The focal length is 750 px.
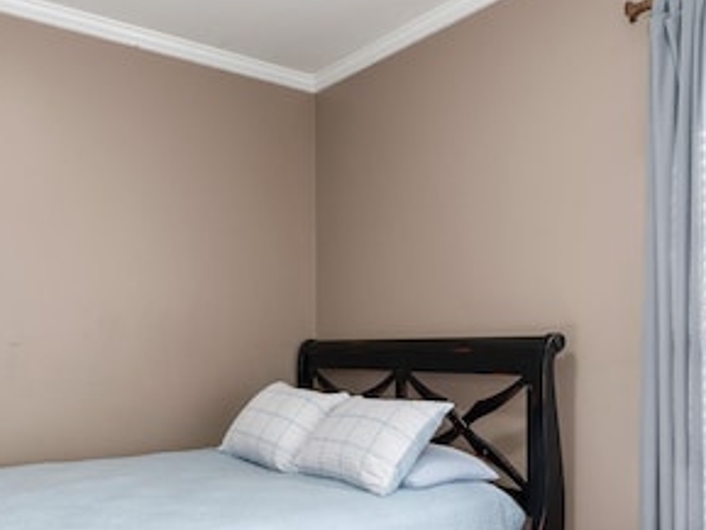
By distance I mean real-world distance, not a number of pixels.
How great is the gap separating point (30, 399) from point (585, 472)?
234 centimetres

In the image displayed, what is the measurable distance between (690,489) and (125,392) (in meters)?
2.43

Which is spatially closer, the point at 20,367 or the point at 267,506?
the point at 267,506

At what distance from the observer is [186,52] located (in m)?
3.85

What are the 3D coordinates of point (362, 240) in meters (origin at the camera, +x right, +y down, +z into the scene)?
(0.04, -0.11, 3.92)

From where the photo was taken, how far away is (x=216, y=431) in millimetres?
3774

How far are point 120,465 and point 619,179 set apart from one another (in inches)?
86.4

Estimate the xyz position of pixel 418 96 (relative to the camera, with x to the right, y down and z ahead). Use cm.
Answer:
(30, -78, 366)

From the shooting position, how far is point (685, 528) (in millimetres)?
2295

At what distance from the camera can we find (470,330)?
3260mm

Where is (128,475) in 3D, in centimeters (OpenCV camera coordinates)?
(-86, 80, 270)

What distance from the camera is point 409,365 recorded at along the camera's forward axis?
11.1 ft

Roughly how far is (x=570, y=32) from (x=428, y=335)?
4.47 feet

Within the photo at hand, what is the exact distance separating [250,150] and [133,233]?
33.3 inches

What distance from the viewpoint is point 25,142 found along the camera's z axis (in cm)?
330

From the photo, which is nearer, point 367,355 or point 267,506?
point 267,506

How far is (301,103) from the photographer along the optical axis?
4335 millimetres

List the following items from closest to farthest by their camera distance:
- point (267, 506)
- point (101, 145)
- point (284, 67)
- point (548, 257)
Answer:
point (267, 506) < point (548, 257) < point (101, 145) < point (284, 67)

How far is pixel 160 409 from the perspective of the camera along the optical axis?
3.58 m

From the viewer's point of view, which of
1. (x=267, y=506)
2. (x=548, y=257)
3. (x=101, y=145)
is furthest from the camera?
(x=101, y=145)

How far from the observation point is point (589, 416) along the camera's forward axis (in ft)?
9.10

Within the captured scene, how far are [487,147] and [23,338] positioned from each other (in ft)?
7.15

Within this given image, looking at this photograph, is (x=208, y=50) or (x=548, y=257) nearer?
(x=548, y=257)
